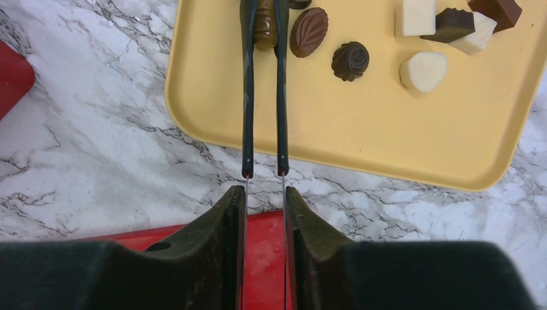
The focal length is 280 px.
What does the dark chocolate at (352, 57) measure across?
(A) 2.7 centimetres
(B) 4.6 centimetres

(A) 2.7 centimetres

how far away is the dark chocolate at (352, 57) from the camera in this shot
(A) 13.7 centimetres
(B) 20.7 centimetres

(B) 20.7 centimetres

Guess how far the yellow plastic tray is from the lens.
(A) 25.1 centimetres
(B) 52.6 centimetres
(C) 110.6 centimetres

(A) 25.1 centimetres

